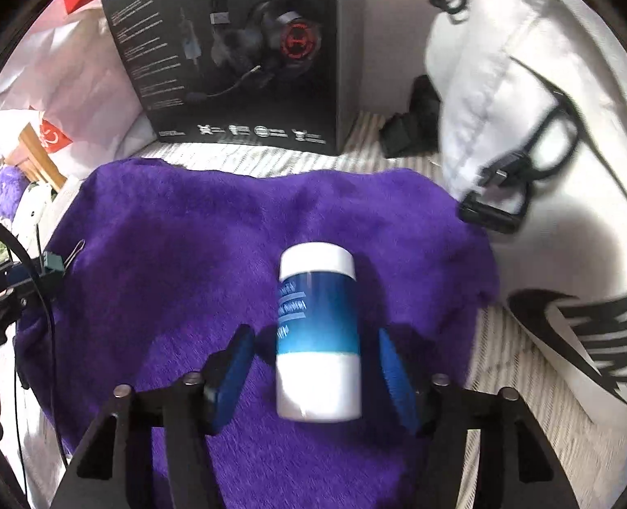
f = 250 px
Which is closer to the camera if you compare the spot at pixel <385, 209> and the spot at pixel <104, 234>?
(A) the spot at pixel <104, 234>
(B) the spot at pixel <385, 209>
B
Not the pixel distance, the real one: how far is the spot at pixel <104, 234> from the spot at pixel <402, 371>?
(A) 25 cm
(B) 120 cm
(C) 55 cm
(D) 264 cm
A
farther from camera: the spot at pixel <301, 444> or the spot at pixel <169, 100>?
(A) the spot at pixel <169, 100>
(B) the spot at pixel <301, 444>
A
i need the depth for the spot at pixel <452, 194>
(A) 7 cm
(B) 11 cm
B
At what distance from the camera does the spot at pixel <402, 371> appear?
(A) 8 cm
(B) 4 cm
A
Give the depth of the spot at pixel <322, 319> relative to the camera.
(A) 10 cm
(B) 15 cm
A
